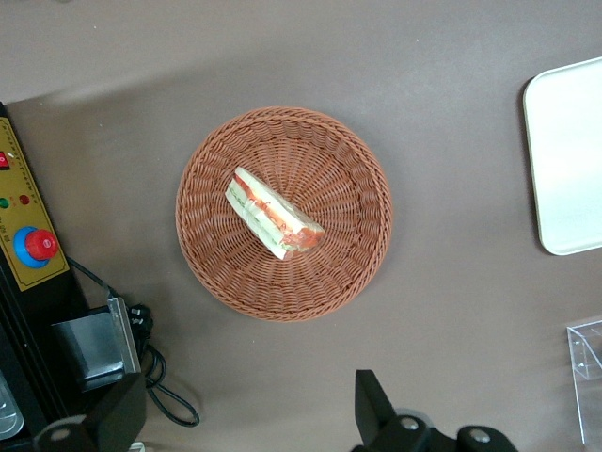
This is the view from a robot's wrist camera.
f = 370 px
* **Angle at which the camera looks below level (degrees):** 79 degrees
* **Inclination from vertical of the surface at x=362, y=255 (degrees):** 30 degrees
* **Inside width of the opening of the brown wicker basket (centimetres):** 27.4 centimeters
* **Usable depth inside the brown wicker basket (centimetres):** 4.1 centimeters
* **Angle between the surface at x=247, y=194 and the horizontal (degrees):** 51 degrees
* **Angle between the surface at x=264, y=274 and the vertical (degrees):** 88 degrees
